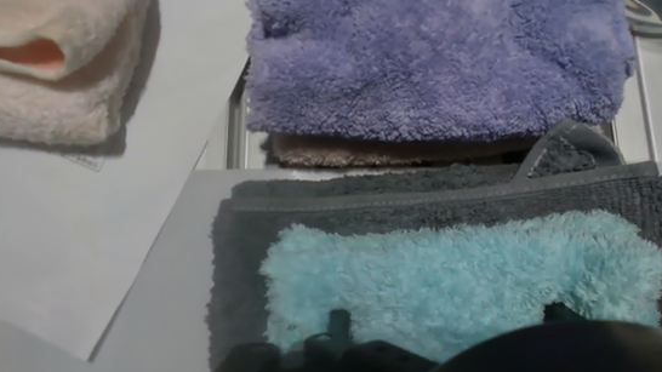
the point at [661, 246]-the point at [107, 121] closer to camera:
The point at [661, 246].
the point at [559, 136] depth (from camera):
225 mm.
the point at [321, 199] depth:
221 mm.
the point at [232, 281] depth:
206 mm.
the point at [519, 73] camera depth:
218 mm.
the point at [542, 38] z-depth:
217 mm.
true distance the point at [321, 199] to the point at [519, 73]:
94 mm.
